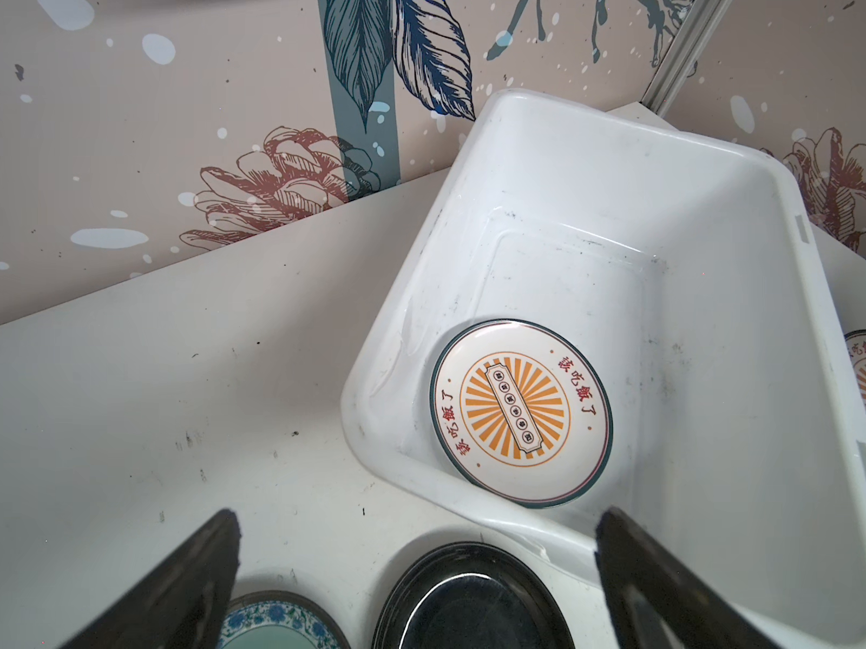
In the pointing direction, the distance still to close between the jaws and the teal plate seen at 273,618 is 90 millimetres.
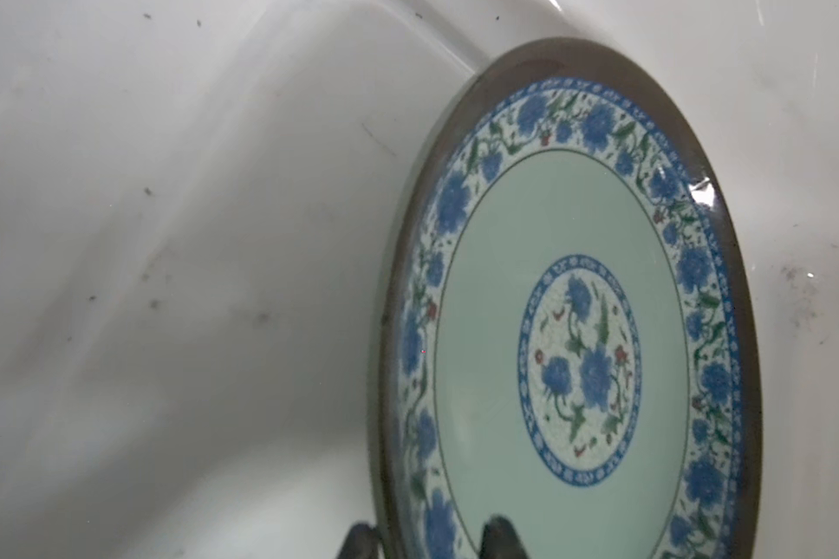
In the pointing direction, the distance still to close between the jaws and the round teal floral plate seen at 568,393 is 52 millimetres.
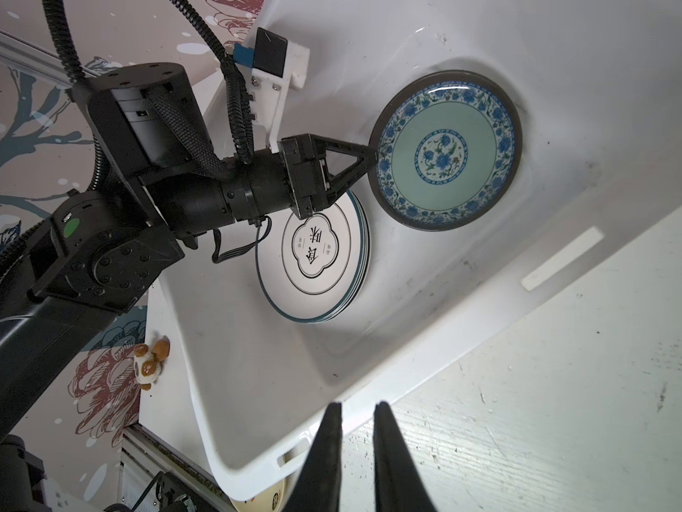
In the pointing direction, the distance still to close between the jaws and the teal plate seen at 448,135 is 258 millimetres.
